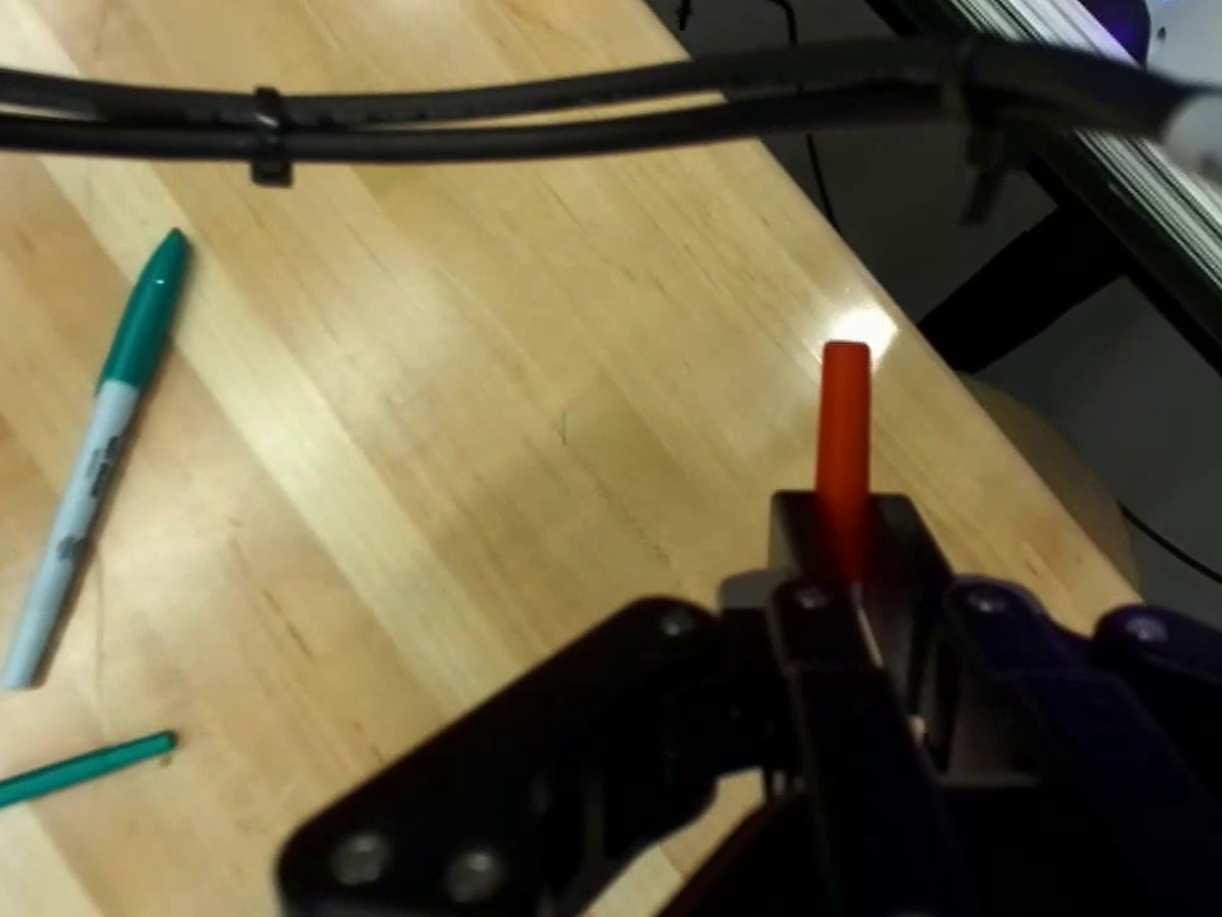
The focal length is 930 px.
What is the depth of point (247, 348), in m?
0.306
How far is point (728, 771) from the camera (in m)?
0.124
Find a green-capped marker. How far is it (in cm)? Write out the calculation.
Location: (96, 459)
Edges: (10, 690), (181, 232)
Apparent size = √((181 − 10)² + (690 − 232)²) = 489 px
True size ≈ 14.8 cm
Depth = focal length × true size / apparent size = 930 × 14.8 / 489 = 28.1 cm
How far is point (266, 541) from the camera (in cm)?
29.4
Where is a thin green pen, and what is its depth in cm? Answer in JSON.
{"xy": [18, 791], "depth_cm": 26.5}
